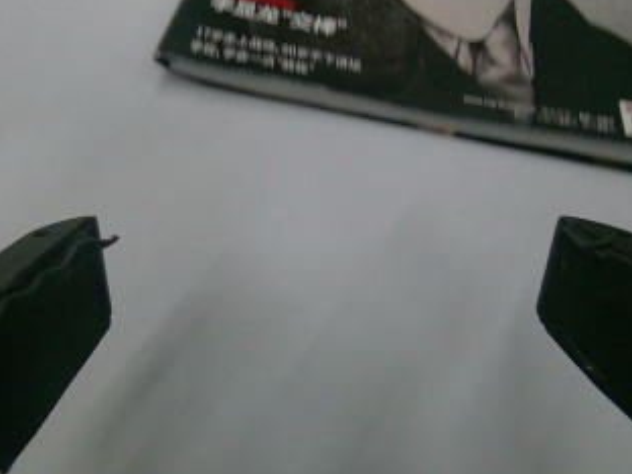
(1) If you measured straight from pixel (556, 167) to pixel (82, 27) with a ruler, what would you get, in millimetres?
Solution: 180mm
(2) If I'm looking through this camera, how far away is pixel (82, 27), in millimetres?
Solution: 162mm
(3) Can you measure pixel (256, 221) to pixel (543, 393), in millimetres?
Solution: 96mm
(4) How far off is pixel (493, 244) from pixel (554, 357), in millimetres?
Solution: 37mm
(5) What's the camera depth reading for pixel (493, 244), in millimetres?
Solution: 140mm
